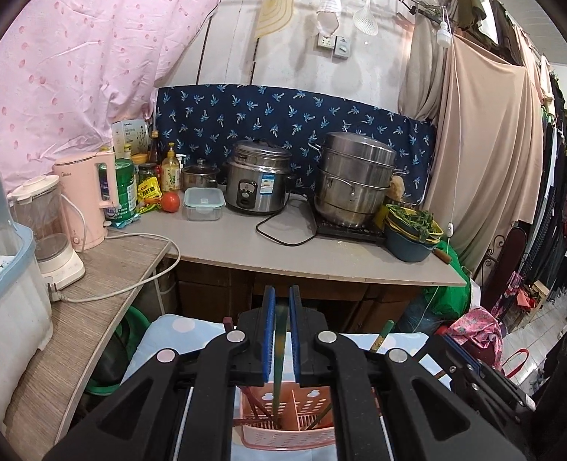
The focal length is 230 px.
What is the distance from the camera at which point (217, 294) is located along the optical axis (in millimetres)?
793

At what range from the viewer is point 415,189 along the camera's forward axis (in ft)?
3.270

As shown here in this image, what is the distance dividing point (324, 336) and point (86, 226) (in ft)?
2.039

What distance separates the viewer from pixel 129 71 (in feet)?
1.926

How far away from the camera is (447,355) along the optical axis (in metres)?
0.115

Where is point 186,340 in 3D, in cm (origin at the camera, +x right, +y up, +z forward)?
(-19.2, -21.9, 38.8)

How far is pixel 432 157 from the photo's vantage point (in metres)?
0.962

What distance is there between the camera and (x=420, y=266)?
2.439 ft

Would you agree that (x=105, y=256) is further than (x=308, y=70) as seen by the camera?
No

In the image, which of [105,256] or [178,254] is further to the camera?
[178,254]

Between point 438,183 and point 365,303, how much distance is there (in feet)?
2.347

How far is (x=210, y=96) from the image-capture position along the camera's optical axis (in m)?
0.904

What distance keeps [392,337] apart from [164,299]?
72.9 centimetres

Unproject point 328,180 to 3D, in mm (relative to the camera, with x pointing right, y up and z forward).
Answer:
(158, 175, 776)

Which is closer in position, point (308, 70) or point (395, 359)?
point (395, 359)

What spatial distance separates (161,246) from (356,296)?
698mm

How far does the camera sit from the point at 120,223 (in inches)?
23.76
